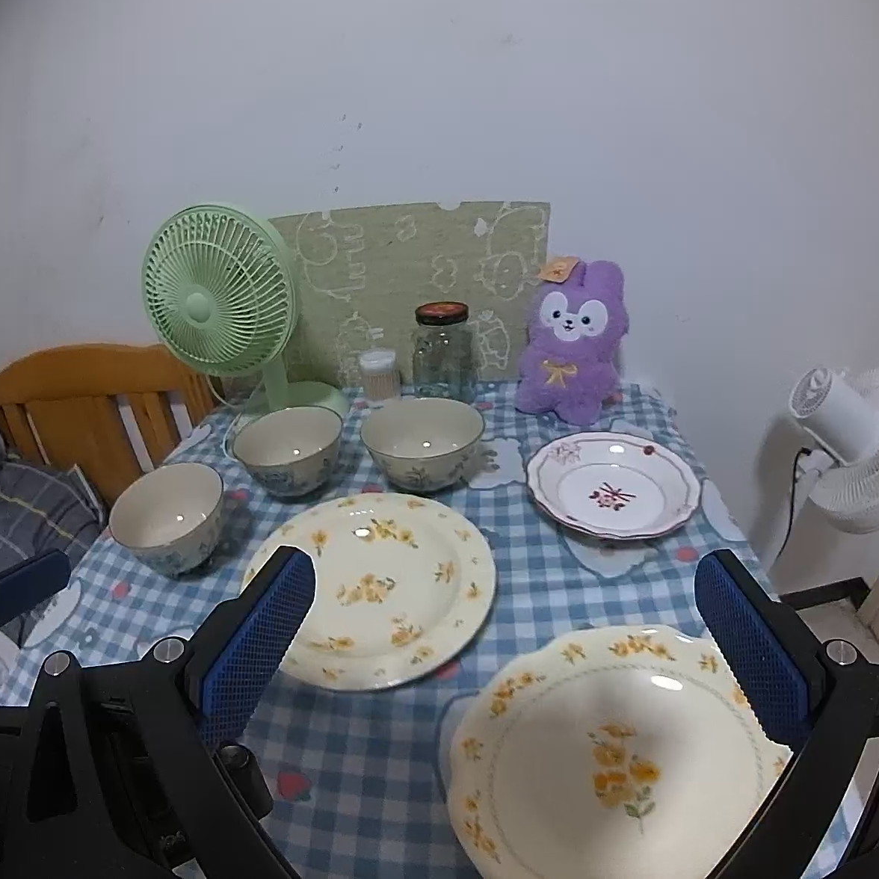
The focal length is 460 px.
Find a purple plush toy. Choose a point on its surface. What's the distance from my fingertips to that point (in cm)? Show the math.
Where the fingertips would meet: at (507, 548), depth ≈ 12.9 cm
Purple plush toy: at (580, 320), depth ≈ 57.9 cm
Forward = object depth − fingertip depth = 57.9 − 12.9 = 45.0 cm
Right of the fingertips ≈ 9.8 cm
Down from the fingertips ≈ -16.6 cm
Total distance = √(forward² + right² + down²) = √(45.0² + 9.8² + (-16.6)²) = 49.0 cm
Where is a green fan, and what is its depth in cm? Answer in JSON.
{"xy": [218, 286], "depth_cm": 40.8}
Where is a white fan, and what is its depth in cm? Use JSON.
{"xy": [874, 424], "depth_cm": 53.8}
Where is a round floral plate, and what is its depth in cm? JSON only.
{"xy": [405, 573], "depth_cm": 37.0}
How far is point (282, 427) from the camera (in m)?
0.495
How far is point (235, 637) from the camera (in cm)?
6.9
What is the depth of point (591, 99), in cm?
51.4
